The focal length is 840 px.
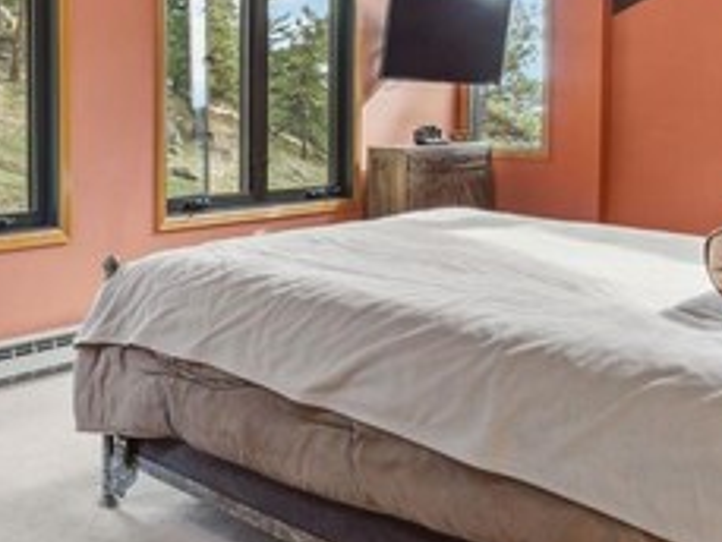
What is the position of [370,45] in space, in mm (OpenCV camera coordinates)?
(35, -1413, 5260)

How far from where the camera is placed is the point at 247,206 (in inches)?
187

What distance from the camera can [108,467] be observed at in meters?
2.50

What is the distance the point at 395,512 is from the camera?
1911mm

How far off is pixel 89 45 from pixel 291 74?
156cm

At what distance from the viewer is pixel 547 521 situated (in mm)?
1718

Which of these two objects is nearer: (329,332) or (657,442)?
(657,442)

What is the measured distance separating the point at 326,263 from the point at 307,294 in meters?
0.29

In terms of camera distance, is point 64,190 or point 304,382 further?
point 64,190

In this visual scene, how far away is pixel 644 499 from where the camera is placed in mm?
1596

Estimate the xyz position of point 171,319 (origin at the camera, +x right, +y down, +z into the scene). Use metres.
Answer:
(-0.51, 0.13, 2.21)

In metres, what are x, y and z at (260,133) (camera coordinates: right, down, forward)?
(-0.60, -0.79, 4.79)

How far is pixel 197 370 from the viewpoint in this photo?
220 centimetres

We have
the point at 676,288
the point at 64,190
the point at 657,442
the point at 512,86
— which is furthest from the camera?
the point at 512,86

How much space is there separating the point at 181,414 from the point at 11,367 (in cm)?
164

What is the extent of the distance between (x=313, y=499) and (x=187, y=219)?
2.46 metres

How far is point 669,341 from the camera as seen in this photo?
1.76m

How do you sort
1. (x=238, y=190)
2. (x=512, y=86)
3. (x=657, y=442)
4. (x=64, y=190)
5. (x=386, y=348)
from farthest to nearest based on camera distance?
(x=512, y=86), (x=238, y=190), (x=64, y=190), (x=386, y=348), (x=657, y=442)

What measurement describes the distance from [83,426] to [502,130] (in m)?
4.14

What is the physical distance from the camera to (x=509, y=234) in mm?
2984

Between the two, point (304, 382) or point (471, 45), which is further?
point (471, 45)

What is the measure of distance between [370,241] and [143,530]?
1072mm

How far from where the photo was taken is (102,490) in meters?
2.61
